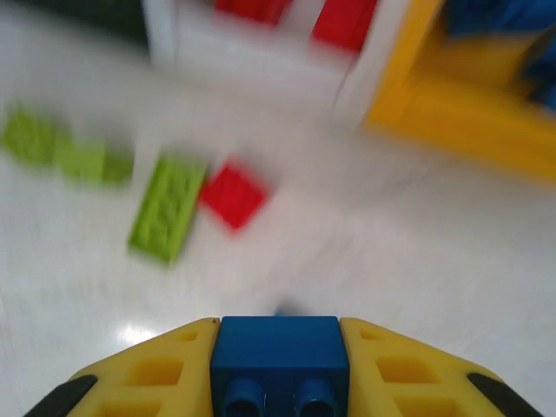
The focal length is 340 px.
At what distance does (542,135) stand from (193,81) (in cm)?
19.0

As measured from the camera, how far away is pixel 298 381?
6.7 centimetres

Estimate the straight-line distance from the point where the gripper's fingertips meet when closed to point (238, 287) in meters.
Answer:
0.12

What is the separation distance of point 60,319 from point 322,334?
21.7 cm

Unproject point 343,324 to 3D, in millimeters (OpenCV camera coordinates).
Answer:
(17, 28, 84)

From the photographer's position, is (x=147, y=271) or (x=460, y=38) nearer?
(x=460, y=38)

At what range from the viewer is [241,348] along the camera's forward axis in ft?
0.24

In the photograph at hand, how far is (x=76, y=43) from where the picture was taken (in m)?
0.23

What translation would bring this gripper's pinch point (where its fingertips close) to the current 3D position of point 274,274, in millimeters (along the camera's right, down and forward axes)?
(-1, 4, 114)

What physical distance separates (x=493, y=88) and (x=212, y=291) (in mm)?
202

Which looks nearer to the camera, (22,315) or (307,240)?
(307,240)

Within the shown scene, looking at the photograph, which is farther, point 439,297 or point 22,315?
point 22,315

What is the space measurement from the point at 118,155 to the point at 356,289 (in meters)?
0.16

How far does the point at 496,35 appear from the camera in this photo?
17.6cm

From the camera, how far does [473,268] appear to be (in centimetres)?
19.2

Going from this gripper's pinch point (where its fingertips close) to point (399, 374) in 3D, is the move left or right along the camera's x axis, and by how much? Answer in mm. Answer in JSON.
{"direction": "right", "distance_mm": 24}

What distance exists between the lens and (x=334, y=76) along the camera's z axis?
163 mm

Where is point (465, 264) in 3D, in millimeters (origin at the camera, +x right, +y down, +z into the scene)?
(109, 31, 192)

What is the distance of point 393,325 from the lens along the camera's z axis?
7.75 inches

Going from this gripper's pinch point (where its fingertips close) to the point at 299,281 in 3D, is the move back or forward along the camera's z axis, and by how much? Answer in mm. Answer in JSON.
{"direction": "forward", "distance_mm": 112}

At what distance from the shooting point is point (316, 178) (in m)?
0.20

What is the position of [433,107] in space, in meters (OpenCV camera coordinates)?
(0.073, -0.047, 0.156)

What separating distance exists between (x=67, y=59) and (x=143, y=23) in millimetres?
92

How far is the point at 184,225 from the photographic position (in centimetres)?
20.3

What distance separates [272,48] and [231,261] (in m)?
0.12
